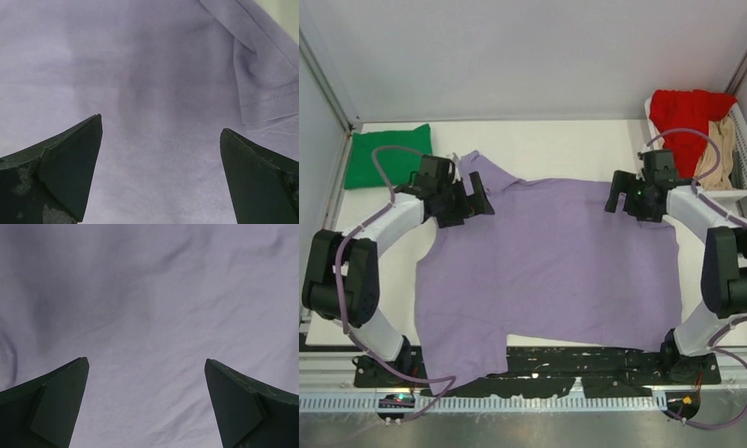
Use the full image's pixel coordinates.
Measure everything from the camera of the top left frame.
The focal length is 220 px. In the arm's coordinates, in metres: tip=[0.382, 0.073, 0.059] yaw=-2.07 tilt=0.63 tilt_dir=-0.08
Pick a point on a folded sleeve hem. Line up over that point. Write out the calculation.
Folded sleeve hem: pixel (283, 96)
Going straight down, the gripper lands at: (174, 109)
Offset right in the picture ≈ 0.087 m
Offset up in the picture ≈ 0.020 m
Picture right, in the arm's axes = (cos(yaw), sin(yaw)) = (cos(-2.07), sin(-2.07)) = (-0.479, -0.878)
Picture up, in the arm's axes = (-sin(yaw), cos(yaw)) = (0.878, -0.479)
Move = offset right × picture right + offset up × picture up = 0.087 × (-0.479, -0.878) + 0.020 × (0.878, -0.479) = (-0.024, -0.086) m
New position = tip + move = (0.382, 0.073) + (-0.024, -0.086) = (0.358, -0.013) m
Distance to move = √((-0.024)² + (-0.086)²) = 0.089 m
Lined up to begin with (within 0.02 m)? 0.089 ≥ 0.02, so no
